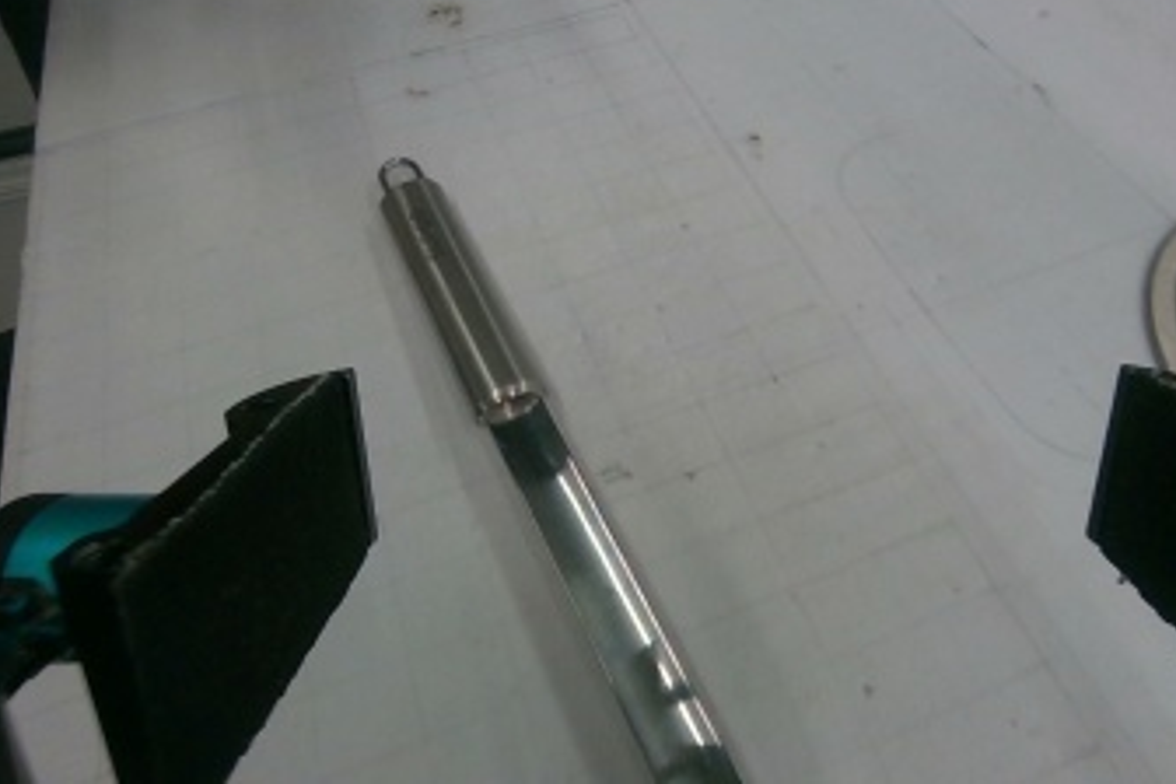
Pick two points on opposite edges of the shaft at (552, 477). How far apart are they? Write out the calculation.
Physical size ≈ 1.6 cm
Opposite edges: (523, 492), (576, 466)
Apparent size = √((576 − 523)² + (492 − 466)²) = 59 px
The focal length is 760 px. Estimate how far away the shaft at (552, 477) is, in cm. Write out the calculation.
Depth = focal length × physical size ÷ apparent size = 760 × 1.6 ÷ 59 = 20.6 cm
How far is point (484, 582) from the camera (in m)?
0.194
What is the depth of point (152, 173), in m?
0.284
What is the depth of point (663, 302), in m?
0.243
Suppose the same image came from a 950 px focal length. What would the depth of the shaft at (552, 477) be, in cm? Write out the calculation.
Depth = focal length × physical size ÷ apparent size = 950 × 1.6 ÷ 59 = 25.8 cm
